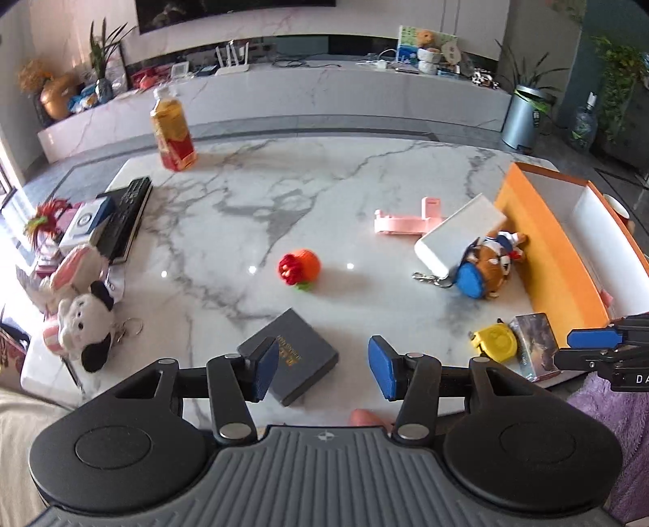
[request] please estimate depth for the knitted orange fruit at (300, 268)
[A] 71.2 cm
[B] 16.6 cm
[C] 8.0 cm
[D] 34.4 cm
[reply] [D]
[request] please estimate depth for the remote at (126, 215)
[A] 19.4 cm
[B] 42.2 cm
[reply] [B]
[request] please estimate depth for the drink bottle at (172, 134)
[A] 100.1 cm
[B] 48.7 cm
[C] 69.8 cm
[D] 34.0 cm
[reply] [B]
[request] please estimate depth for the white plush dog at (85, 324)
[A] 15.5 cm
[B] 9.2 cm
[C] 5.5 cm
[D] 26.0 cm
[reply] [D]
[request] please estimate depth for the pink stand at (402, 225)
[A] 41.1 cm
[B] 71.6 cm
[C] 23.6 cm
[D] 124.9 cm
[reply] [A]
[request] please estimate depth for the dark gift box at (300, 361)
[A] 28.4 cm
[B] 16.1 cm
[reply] [A]
